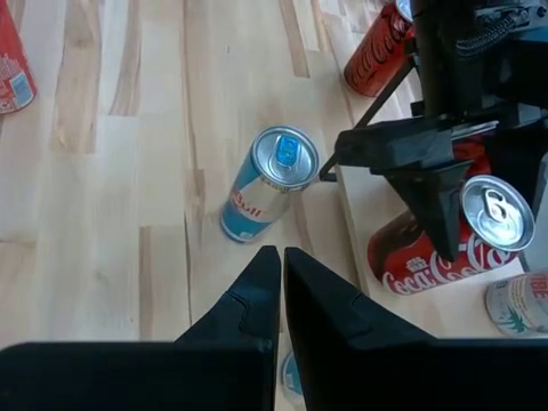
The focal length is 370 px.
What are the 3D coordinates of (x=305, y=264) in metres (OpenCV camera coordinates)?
(0.007, 0.014, 0.091)

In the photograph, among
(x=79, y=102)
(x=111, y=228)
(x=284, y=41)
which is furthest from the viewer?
(x=284, y=41)

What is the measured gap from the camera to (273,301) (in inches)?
2.85

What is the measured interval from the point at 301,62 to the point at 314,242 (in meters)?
0.260

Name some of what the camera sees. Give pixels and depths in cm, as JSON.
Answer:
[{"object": "red cola can", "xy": [427, 257], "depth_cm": 27.8}]

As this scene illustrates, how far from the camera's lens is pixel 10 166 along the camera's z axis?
1.103 feet

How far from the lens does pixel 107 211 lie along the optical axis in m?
0.348

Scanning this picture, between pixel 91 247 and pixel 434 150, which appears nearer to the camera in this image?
pixel 434 150

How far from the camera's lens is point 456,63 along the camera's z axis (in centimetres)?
21.6

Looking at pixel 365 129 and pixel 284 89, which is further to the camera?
pixel 284 89

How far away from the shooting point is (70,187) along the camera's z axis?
346 millimetres

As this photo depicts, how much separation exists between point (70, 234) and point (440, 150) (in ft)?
1.011

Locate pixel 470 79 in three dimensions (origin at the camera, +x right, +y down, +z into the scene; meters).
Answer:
(0.111, -0.071, 0.214)

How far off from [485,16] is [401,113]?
0.334 meters

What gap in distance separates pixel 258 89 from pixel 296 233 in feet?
0.633

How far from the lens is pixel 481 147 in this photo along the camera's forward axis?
285mm

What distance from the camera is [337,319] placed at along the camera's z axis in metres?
0.065

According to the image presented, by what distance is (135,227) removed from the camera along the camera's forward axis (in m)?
0.350
